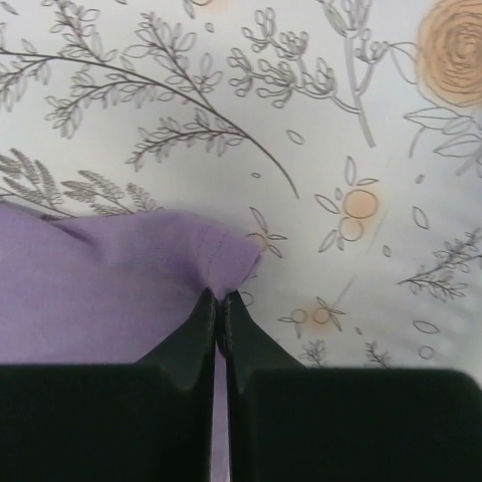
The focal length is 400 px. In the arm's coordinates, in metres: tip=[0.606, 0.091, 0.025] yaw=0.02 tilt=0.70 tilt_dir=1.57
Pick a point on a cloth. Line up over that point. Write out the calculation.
Cloth: at (7, 286)
Spot straight below the gripper: (221, 293)
Offset right in the picture: about -0.081 m
Offset up in the picture: about 0.003 m
Picture right, in the arm's axes = (cos(yaw), sin(yaw)) = (cos(0.02), sin(0.02)) = (1.000, 0.020)
Picture up, in the arm's axes = (-sin(yaw), cos(yaw)) = (-0.020, 1.000)
Move = offset right * picture right + offset up * picture up = -0.081 * (1.000, 0.020) + 0.003 * (-0.020, 1.000) = (-0.081, 0.001) m
New position = tip + move = (0.606, 0.091) + (-0.081, 0.001) = (0.525, 0.092) m
Length of the move = sqrt((-0.081)^2 + 0.001^2) = 0.081 m
Already lined up (within 0.02 m)? 0.081 >= 0.02, so no
